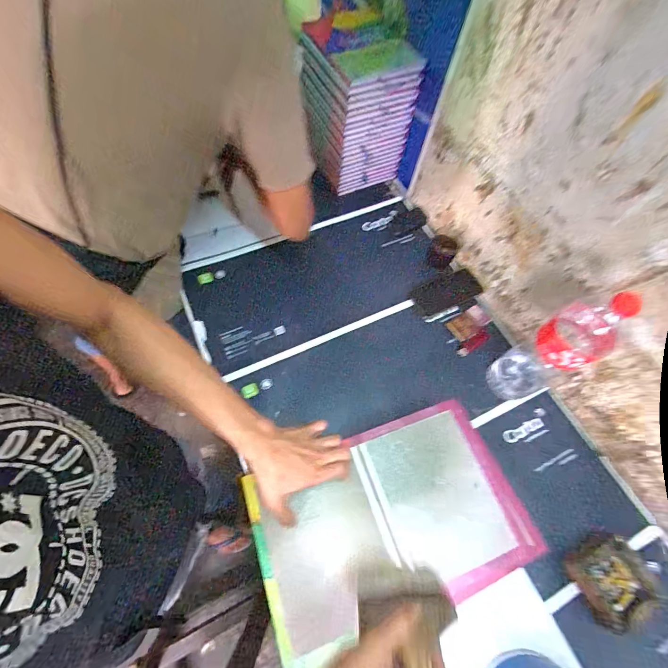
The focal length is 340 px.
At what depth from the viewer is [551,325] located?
0.56 meters

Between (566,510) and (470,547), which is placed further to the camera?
(566,510)

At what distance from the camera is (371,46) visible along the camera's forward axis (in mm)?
797

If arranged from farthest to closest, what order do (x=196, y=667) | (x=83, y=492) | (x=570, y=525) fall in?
1. (x=196, y=667)
2. (x=570, y=525)
3. (x=83, y=492)

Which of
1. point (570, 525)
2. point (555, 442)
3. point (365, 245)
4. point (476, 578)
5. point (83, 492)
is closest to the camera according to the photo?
point (83, 492)

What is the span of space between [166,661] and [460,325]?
4.060ft

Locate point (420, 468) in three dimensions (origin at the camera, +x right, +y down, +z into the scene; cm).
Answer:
(13.8, 21.5, 54.9)

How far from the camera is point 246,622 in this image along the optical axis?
1088mm

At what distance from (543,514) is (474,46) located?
3.107 ft

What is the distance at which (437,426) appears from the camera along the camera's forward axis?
1.859 feet

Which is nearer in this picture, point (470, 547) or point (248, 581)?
point (470, 547)

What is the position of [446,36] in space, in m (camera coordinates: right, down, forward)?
(0.237, -0.626, 0.718)

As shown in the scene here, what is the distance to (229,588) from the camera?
45.30 inches

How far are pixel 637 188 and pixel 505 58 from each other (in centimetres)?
35.1

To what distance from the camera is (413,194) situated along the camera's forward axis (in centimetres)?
97.6

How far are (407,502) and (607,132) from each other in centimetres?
63.9

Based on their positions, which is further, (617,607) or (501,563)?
(617,607)

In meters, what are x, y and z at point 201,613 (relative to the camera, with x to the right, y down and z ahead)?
(-0.420, 0.885, 1.080)

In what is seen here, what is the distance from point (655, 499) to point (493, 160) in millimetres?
721

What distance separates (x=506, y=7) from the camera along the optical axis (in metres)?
0.63

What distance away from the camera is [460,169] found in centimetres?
80.0

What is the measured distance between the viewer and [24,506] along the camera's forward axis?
247mm

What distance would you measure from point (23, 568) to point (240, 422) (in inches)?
8.48
